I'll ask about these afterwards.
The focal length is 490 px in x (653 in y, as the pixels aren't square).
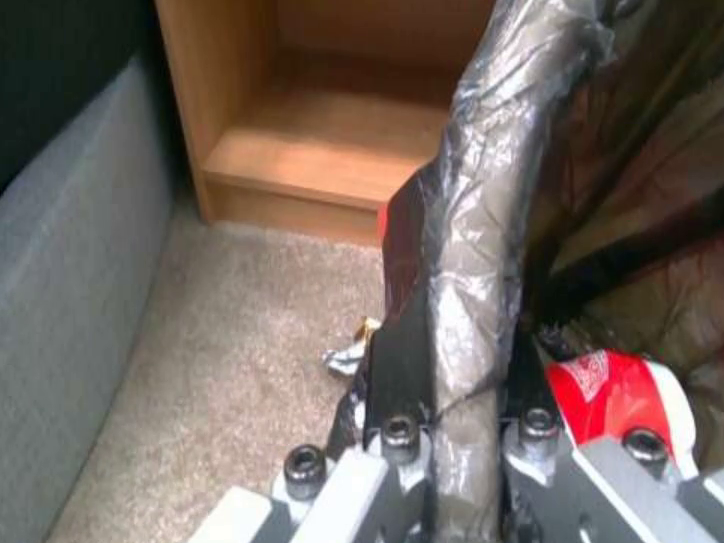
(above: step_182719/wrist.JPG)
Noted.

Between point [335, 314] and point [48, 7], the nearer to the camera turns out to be point [48, 7].
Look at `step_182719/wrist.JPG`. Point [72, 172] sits 44.3 cm from the camera.
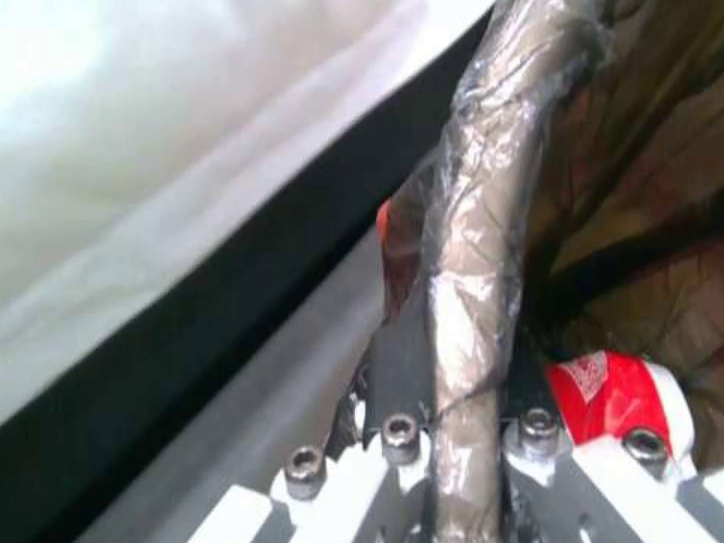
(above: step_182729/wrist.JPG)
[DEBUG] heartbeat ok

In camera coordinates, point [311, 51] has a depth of 22.3 cm.
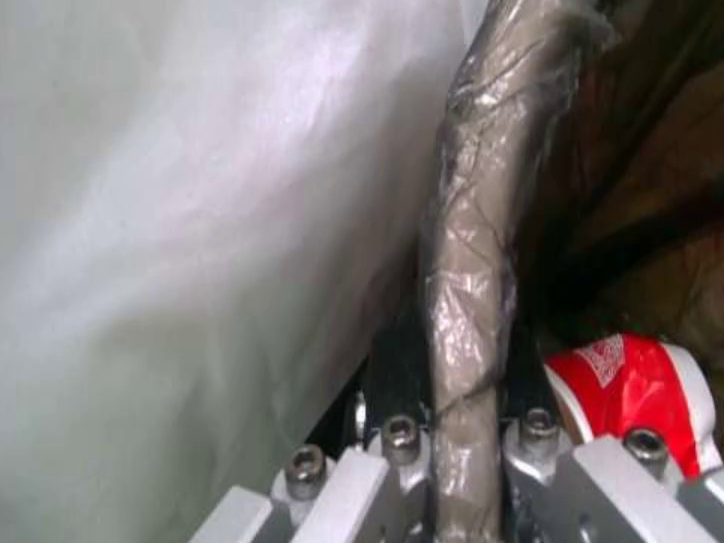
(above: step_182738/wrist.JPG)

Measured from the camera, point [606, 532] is 7.4 cm away.
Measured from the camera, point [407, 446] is 9.6 cm away.
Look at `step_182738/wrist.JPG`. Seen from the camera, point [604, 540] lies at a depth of 7.5 cm.
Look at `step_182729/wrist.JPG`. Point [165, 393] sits 28.4 cm from the camera.
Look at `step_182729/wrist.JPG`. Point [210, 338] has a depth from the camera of 29.8 cm.
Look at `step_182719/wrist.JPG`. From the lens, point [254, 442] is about 50.0 cm away.
